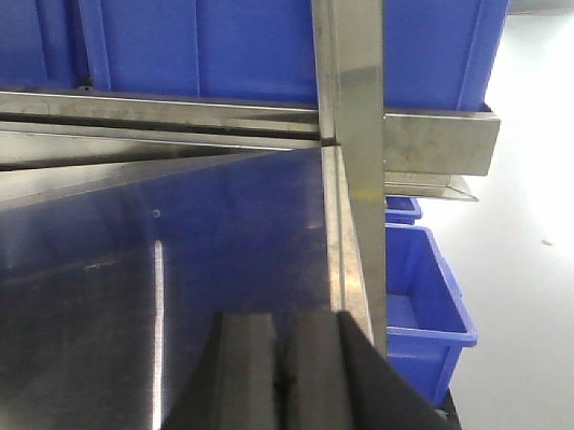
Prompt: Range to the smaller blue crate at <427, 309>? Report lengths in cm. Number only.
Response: 108.8

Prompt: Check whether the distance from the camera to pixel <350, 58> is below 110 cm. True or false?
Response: True.

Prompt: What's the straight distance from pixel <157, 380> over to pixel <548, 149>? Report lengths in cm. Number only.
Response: 243.0

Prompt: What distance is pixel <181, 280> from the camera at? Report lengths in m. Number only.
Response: 0.353

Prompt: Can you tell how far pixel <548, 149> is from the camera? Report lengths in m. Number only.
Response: 2.363

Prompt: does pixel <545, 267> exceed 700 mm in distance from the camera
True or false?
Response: True.

